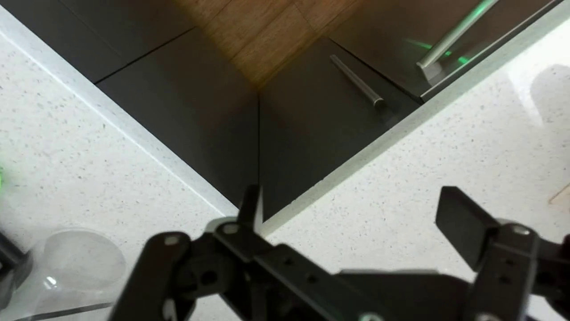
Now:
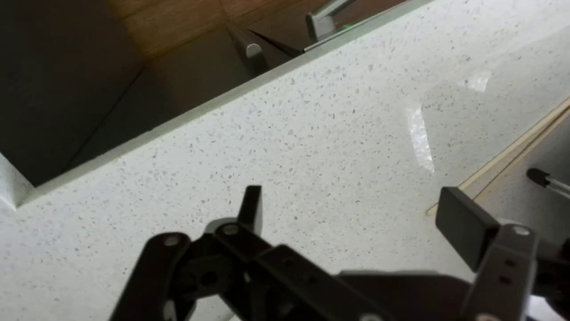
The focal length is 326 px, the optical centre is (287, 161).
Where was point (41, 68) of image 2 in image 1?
[221, 136]
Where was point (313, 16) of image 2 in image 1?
[422, 66]
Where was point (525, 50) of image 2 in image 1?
out of view
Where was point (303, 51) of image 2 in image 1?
[420, 97]
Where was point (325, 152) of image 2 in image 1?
[453, 173]
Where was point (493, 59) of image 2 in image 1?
out of view
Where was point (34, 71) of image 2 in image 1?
[220, 140]
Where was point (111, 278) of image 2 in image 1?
hidden
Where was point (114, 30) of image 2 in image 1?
[230, 73]
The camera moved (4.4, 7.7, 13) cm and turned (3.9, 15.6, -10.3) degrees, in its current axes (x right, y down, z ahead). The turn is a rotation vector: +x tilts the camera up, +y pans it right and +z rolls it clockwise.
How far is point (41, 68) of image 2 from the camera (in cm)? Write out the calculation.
Match in image 1: (221, 136)
Lens distortion: small
Without the rotation = (221, 136) rotated by (-3.9, -15.6, 10.3) degrees = (126, 136)
Disparity in x = 126 − 41 = 85 px
Pixels from centre = 126 − 287 = -161 px
Depth = (focal length × move right − pixels from centre × move ahead) ÷ disparity = (326 × 4.4 − (-161) × 13) ÷ 85 = (1434.4 − (-2093)) ÷ 85 = 3527.4 ÷ 85 = 41.5 cm
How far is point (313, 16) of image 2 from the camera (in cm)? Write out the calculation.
Match in image 1: (422, 66)
Lens distortion: small
Without the rotation = (422, 66) rotated by (-3.9, -15.6, 10.3) degrees = (337, 111)
Disparity in y = 111 − 16 = 95 px
Pixels from centre = 111 − 161 = -50 px
Depth = (focal length × move down − pixels from centre × move ahead) ÷ disparity = (326 × 7.7 − (-50) × 13) ÷ 95 = (2510.2 − (-650)) ÷ 95 = 3160.2 ÷ 95 = 33.3 cm
